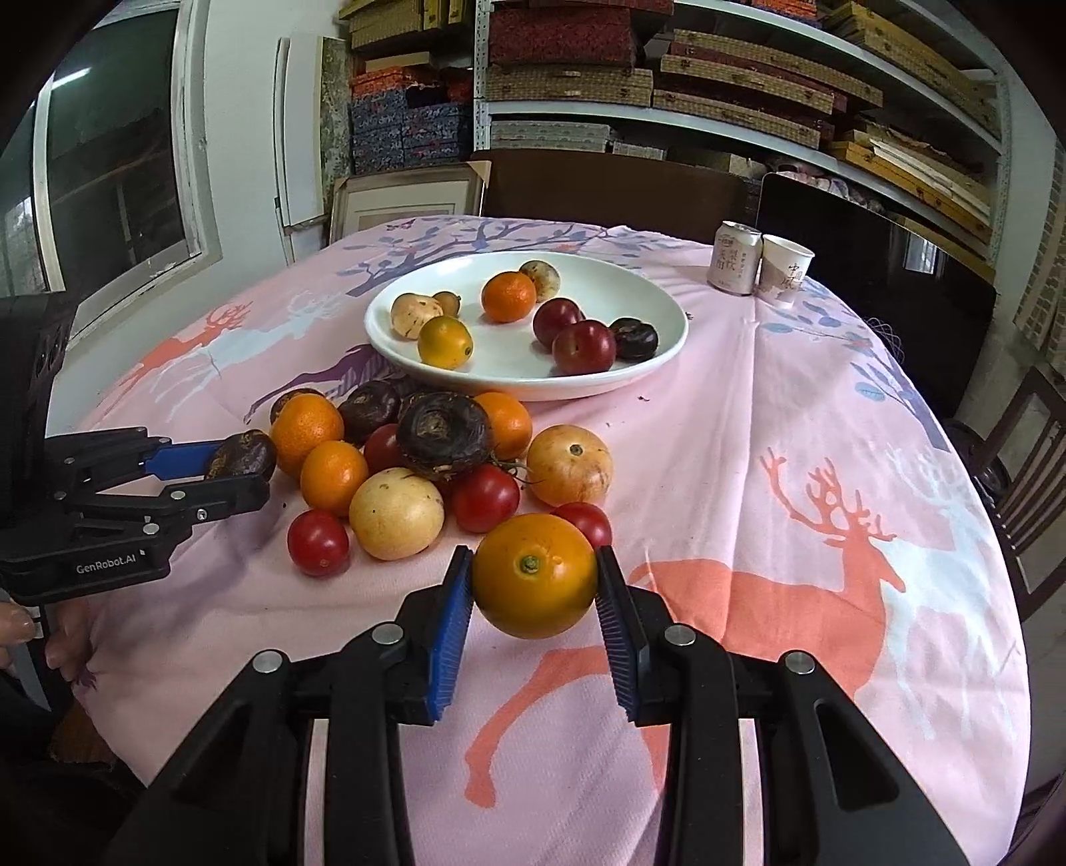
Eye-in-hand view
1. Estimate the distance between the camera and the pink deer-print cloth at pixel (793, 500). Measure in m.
0.20
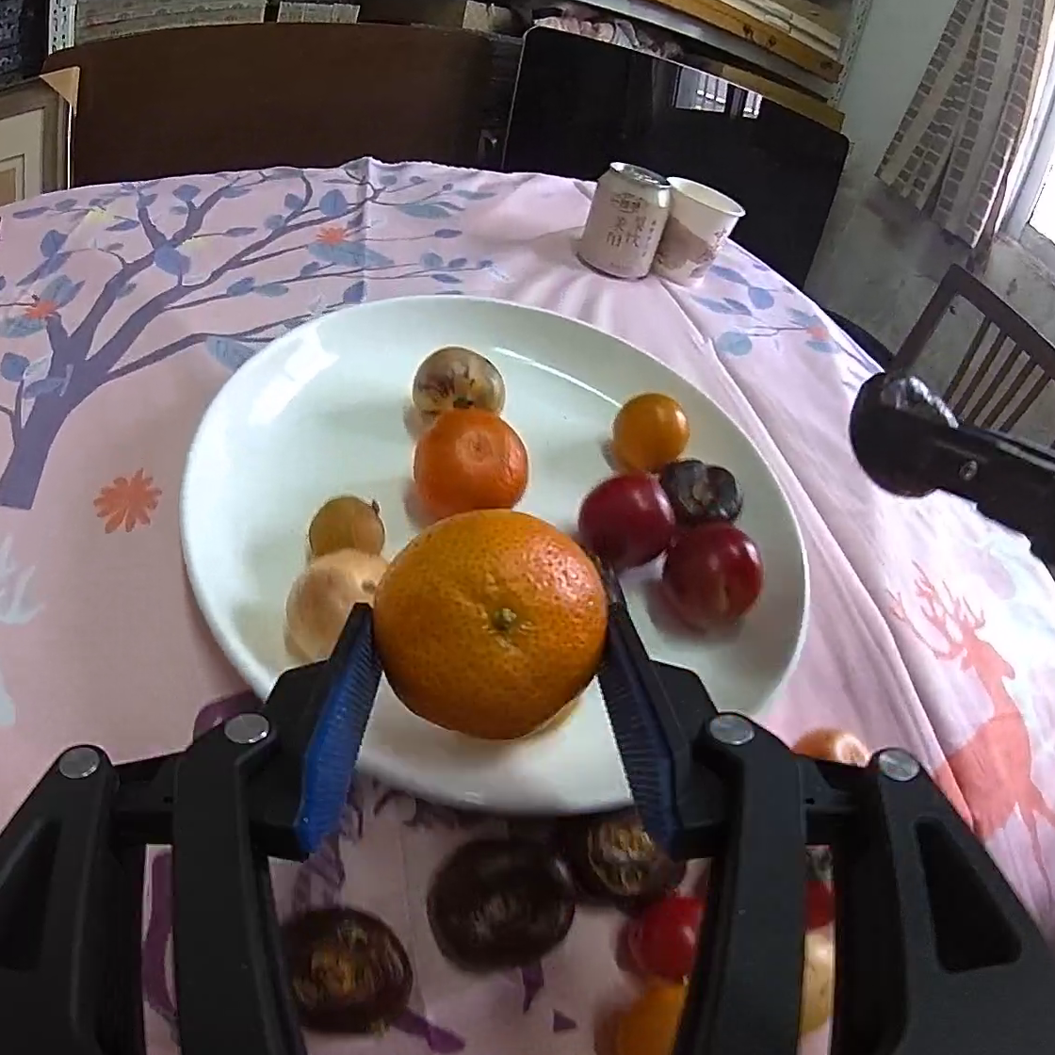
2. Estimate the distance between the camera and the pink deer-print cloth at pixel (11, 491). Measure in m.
0.20
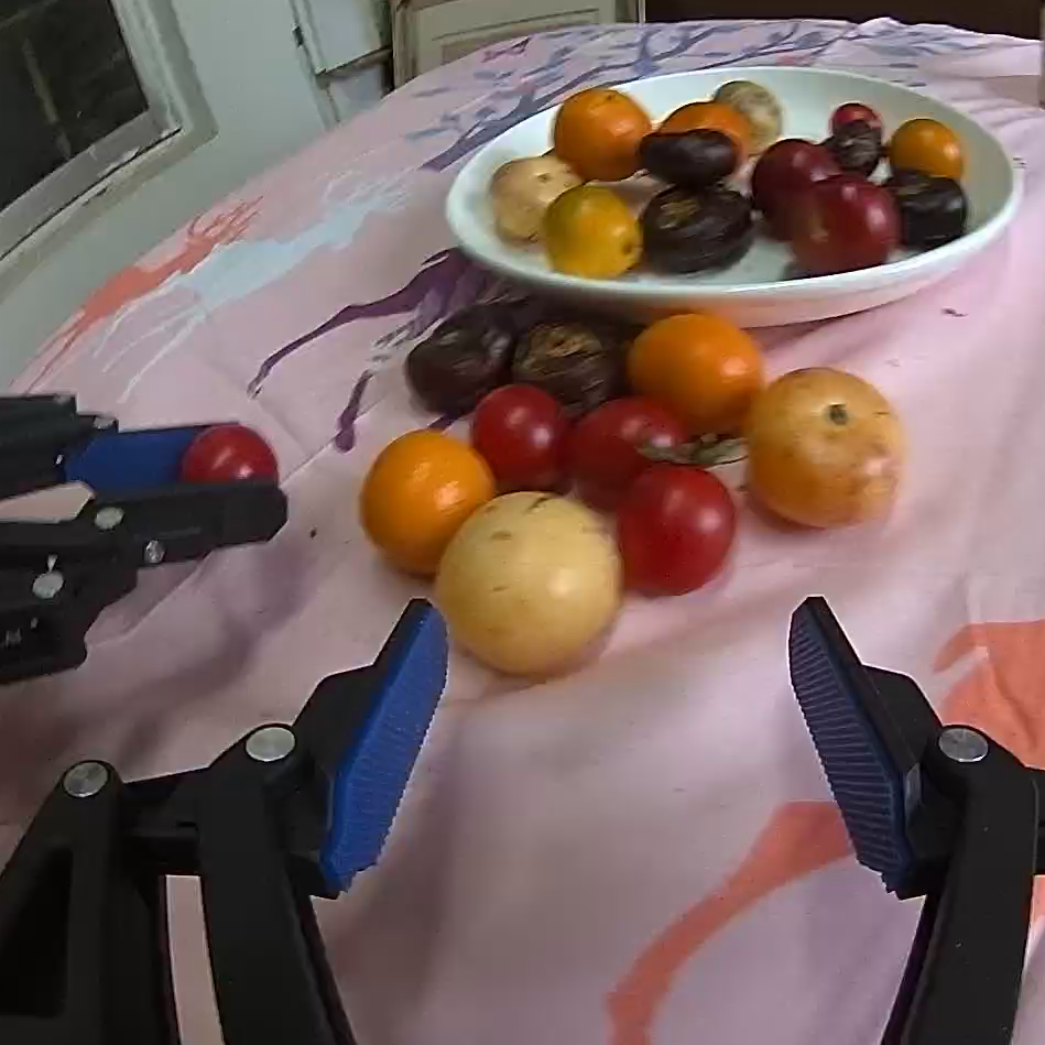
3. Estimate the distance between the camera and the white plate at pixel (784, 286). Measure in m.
0.19
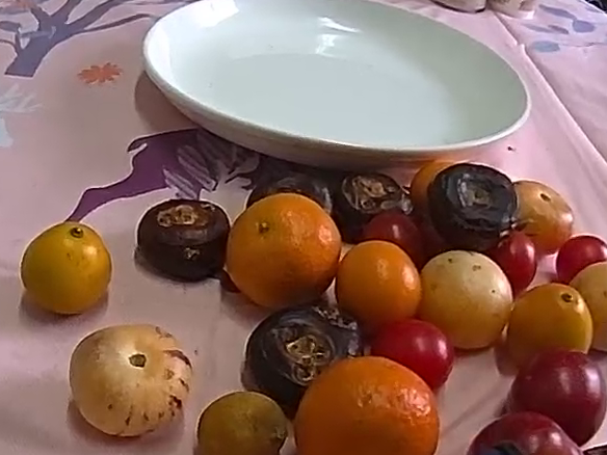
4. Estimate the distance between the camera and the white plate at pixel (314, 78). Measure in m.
0.43
